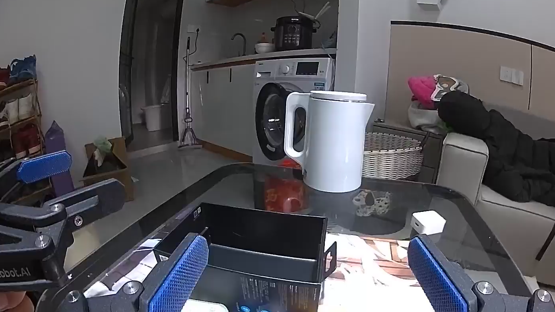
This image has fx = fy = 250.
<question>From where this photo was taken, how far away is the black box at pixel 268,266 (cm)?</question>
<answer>30.4 cm</answer>
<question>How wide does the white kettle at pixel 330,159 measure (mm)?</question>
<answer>196 mm</answer>
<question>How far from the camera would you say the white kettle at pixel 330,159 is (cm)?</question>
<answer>54.5 cm</answer>
